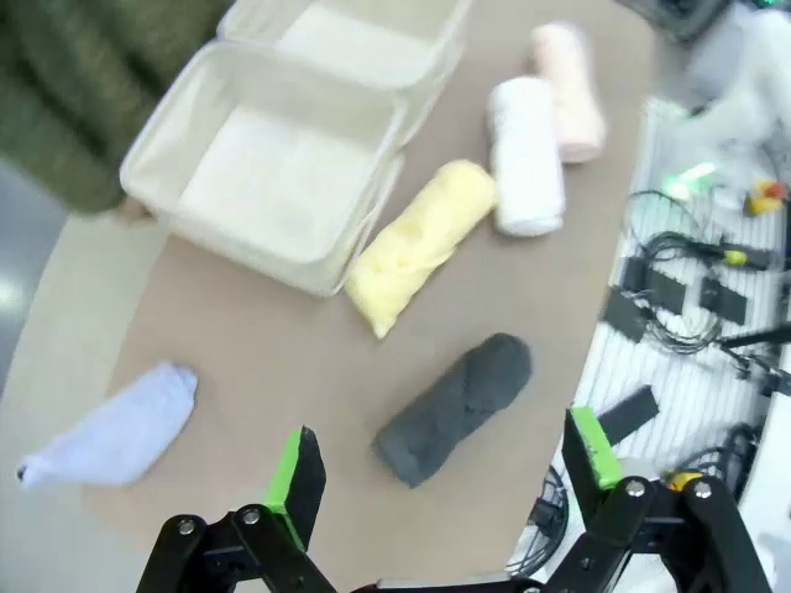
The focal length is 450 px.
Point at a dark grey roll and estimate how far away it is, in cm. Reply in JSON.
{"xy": [482, 383], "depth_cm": 47.9}
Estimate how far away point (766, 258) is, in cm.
71.3
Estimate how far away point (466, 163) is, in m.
0.520
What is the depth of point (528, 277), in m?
0.579
